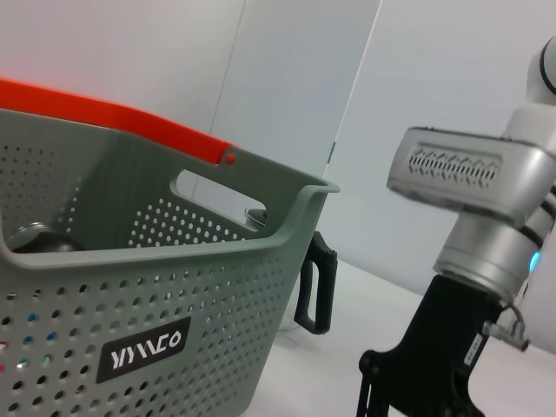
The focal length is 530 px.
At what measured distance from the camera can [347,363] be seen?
56.9 cm

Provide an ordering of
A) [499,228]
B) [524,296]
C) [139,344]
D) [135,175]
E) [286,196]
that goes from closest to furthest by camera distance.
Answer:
1. [139,344]
2. [499,228]
3. [286,196]
4. [135,175]
5. [524,296]

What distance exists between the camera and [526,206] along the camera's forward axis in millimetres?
316

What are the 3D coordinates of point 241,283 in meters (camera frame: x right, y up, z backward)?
(-0.019, -0.044, -0.323)

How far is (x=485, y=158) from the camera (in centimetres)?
32.4

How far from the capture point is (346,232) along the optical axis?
1003 millimetres

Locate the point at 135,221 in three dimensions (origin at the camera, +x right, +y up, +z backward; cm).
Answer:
(-13.2, -0.9, -51.2)

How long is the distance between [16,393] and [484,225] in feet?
0.894

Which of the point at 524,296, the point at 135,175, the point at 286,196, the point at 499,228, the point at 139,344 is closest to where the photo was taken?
the point at 139,344

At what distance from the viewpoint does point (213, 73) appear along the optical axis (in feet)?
2.060

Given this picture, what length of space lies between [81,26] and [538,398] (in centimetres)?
64.0

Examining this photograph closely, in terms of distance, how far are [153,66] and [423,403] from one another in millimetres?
407

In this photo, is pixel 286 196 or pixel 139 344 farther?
pixel 286 196

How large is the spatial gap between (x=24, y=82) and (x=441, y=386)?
0.390 m

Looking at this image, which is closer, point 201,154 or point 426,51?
point 201,154

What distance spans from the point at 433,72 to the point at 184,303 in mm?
768

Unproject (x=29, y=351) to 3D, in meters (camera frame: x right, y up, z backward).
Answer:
(-0.097, -0.056, -0.213)

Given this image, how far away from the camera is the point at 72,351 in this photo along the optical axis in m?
0.230

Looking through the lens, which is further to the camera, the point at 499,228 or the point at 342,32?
the point at 342,32

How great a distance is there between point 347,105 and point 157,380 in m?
0.786

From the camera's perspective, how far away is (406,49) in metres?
0.937

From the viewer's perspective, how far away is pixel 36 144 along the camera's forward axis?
45.1cm

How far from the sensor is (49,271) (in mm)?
203
